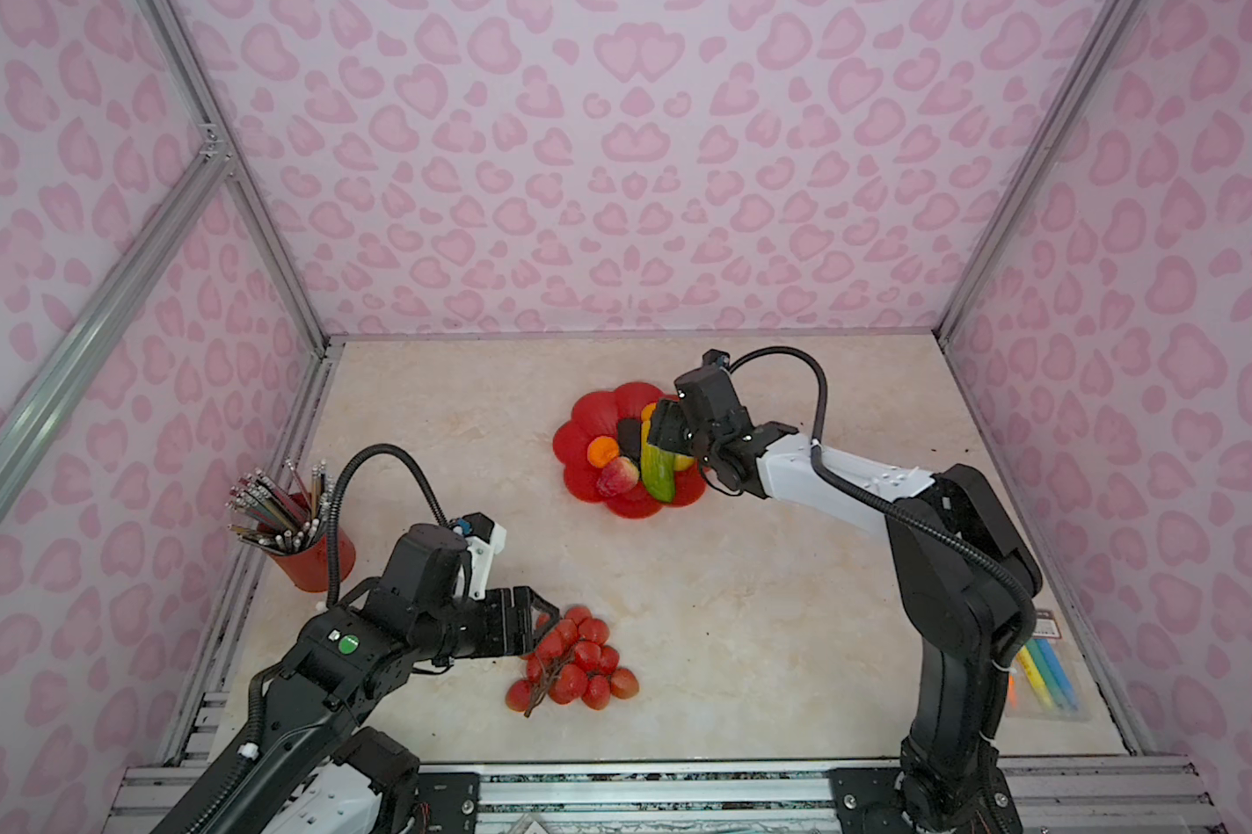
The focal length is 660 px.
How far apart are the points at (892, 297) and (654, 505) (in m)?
0.624
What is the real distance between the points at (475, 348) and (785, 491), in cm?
71.4
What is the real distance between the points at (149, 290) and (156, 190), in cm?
15.8
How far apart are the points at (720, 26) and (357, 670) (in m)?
0.860
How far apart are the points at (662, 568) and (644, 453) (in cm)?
16.9
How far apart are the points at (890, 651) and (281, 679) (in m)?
0.732
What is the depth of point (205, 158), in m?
0.914
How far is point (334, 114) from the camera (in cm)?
94.3
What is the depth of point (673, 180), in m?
1.034
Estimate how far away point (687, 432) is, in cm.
85.3
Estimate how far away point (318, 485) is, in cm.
86.3
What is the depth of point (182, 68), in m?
0.856
